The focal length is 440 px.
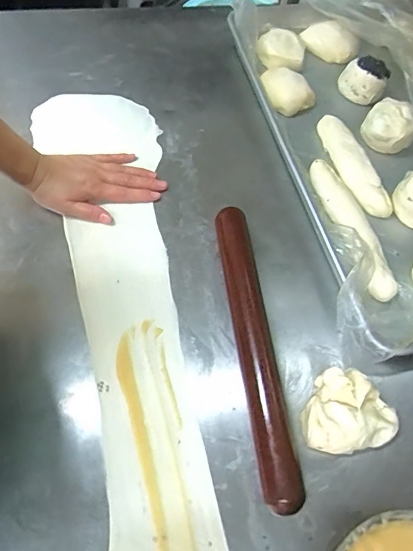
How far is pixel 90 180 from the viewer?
0.54 m

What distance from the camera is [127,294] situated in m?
0.51

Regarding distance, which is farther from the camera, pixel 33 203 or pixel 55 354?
pixel 33 203

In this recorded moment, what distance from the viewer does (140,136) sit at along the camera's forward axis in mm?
627

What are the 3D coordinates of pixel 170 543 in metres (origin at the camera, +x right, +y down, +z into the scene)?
(-0.033, 0.239, 0.408)

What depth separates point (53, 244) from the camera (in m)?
0.54

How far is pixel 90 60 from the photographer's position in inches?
27.32

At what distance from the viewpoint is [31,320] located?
1.617 feet

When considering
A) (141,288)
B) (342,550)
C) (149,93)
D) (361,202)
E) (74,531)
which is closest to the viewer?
(342,550)

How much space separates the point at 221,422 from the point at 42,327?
0.22 m

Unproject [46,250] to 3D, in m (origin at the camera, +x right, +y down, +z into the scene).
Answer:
(-0.195, -0.031, 0.532)

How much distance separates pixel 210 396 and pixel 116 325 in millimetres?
127

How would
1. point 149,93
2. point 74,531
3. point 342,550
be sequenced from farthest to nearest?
point 149,93, point 74,531, point 342,550

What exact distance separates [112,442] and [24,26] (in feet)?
2.29

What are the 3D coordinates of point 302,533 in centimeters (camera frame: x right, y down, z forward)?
(8.9, 23.8, 42.5)

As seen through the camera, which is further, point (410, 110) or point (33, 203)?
point (410, 110)

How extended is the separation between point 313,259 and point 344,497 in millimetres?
262

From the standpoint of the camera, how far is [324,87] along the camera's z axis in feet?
2.29

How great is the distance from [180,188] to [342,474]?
38.4cm

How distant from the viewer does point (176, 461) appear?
1.433ft

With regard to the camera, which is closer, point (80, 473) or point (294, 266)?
point (80, 473)

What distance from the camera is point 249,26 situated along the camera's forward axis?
71.3cm

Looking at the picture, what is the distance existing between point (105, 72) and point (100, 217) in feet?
0.99
